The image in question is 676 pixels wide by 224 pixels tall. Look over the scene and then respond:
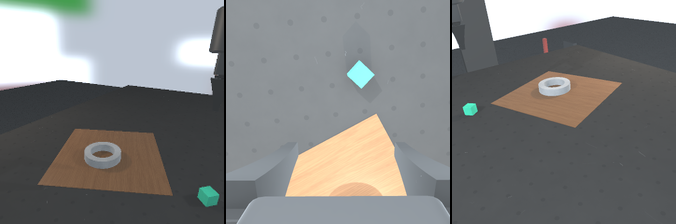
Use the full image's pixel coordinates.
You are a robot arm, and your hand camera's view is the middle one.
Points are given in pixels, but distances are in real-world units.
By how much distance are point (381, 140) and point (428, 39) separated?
181 millimetres

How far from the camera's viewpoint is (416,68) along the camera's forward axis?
13.00 inches

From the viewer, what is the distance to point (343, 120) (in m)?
0.358

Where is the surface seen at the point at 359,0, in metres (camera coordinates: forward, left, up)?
(0.302, -0.032, 0.161)

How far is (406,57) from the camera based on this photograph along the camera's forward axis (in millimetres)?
325

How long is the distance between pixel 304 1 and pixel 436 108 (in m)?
0.269

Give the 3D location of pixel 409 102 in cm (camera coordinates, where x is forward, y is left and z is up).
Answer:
(34.7, -12.2, 1.5)

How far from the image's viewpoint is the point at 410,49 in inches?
12.66

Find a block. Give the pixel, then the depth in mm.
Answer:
(360, 74), 306 mm

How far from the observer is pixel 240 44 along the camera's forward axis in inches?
12.68

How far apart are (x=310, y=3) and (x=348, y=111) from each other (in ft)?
0.564

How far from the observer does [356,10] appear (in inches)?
12.05

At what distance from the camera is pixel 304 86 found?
34.0cm

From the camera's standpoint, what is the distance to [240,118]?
357 millimetres

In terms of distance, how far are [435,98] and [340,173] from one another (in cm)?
21.4
